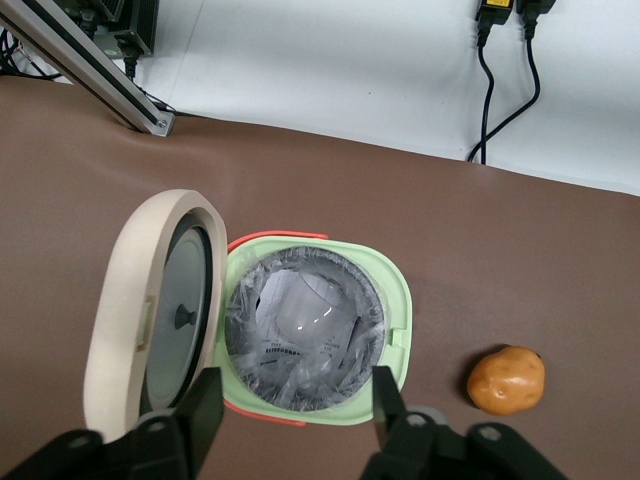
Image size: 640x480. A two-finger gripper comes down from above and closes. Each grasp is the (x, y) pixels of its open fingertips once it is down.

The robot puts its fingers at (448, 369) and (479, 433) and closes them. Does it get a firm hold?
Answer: No

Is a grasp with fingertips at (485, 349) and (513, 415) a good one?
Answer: Yes

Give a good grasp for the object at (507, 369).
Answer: [[490, 344], [519, 416]]

